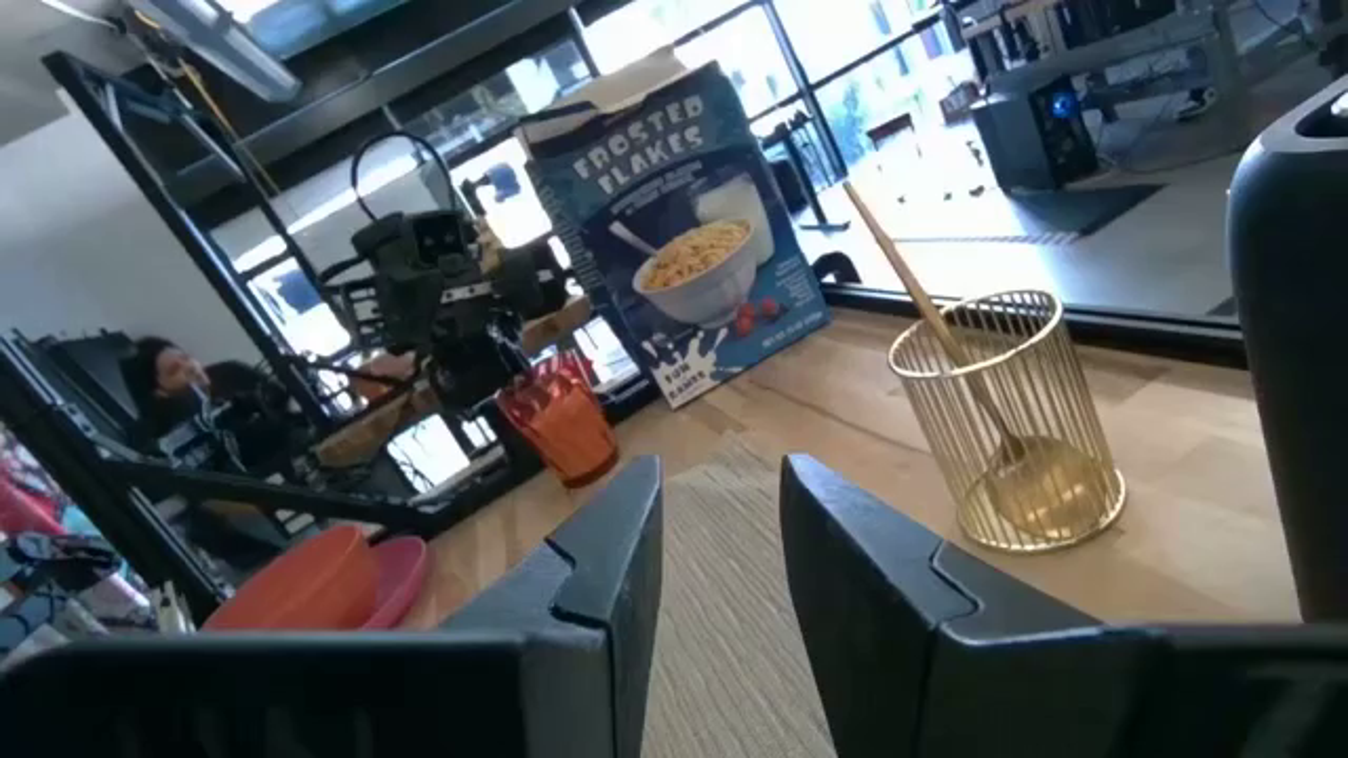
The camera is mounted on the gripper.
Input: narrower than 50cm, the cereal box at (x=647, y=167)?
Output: Yes
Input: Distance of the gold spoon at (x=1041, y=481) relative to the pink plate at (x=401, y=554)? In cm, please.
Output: 60.0cm
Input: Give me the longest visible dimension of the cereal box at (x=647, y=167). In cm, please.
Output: 34.4cm
